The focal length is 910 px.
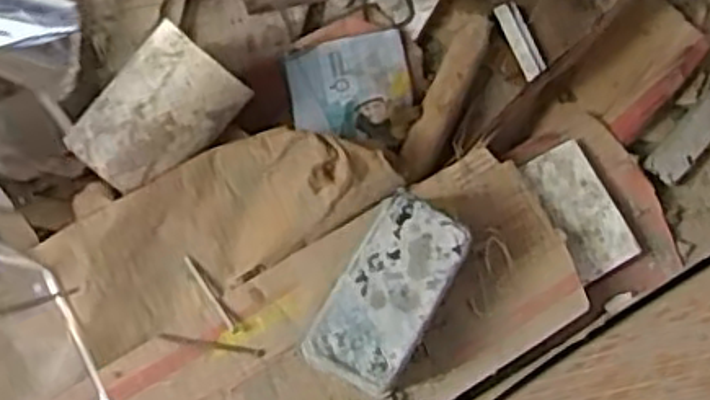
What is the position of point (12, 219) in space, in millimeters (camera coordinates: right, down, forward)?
(-259, 15, 723)

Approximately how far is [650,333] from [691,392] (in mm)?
125

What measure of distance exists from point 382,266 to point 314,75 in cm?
21.8

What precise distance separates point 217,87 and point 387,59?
153 mm

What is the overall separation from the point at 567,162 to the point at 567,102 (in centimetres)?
6.2

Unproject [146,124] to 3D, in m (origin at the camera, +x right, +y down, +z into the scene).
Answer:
(-0.157, -0.056, 0.712)

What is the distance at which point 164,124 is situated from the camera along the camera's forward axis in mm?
716

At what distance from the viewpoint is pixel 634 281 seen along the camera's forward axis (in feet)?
2.50

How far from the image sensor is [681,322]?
661 millimetres

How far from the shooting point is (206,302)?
0.71m

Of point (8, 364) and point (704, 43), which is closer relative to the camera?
point (8, 364)

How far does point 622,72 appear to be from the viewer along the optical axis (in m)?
0.78

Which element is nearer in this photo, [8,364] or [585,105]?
[8,364]

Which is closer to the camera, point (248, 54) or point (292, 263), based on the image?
point (292, 263)

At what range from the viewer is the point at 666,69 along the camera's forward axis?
77.1 centimetres

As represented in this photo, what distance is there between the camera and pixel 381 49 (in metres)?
0.79

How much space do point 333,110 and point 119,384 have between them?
0.923 feet

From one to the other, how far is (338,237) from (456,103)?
15.9cm

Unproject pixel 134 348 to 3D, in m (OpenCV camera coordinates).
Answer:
(-0.164, 0.111, 0.699)

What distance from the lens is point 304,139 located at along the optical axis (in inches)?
28.31

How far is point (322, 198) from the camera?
71.1 cm
